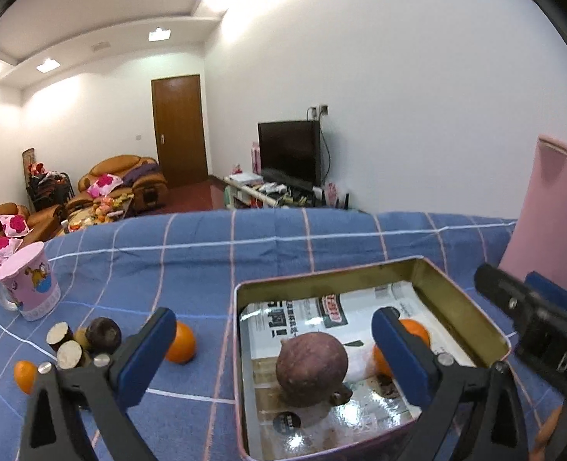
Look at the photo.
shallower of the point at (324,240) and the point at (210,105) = point at (324,240)
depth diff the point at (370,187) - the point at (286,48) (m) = -0.24
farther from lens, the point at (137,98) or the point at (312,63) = point at (137,98)
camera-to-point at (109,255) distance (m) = 0.27
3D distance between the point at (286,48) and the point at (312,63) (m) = 0.40
